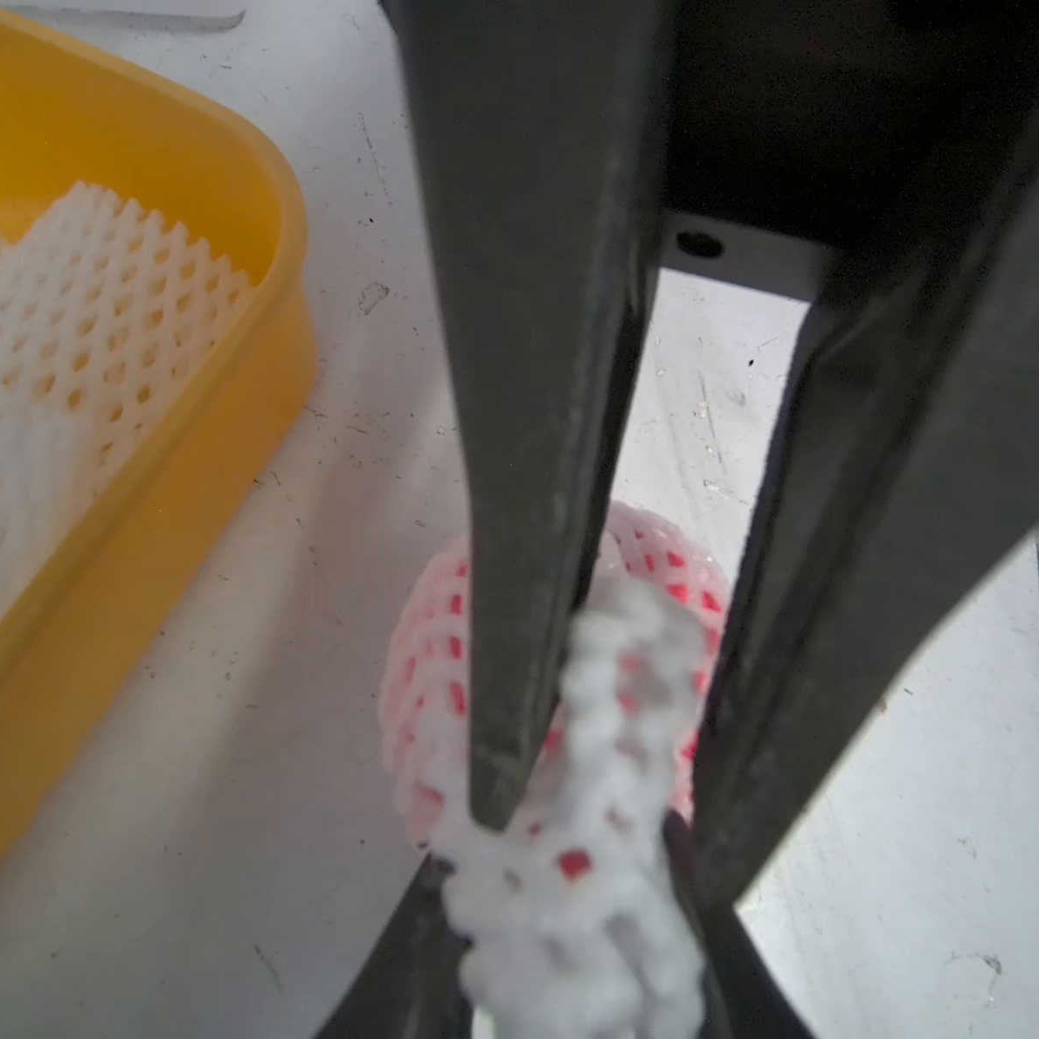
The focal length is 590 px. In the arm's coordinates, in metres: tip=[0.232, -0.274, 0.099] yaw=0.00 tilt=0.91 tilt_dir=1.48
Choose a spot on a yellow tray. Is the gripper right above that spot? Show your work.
Yellow tray: pixel (257, 180)
Where the gripper would land: (572, 842)
Offset right in the picture ≈ -0.088 m
Offset up in the picture ≈ 0.157 m
Picture right, in the arm's axes = (cos(yaw), sin(yaw)) = (cos(0.00), sin(0.00)) = (1.000, 0.000)
Picture up, in the arm's axes = (-sin(yaw), cos(yaw)) = (0.000, 1.000)
Move = offset right · picture right + offset up · picture up = -0.088 · (1.000, 0.000) + 0.157 · (0.000, 1.000) = (-0.088, 0.157) m
Goal = tip + move = (0.232, -0.274) + (-0.088, 0.157) = (0.144, -0.117) m
Distance to move = √((-0.088)² + 0.157²) = 0.180 m
Lined up (within 0.02 m)? 0.180 ≥ 0.02, so no
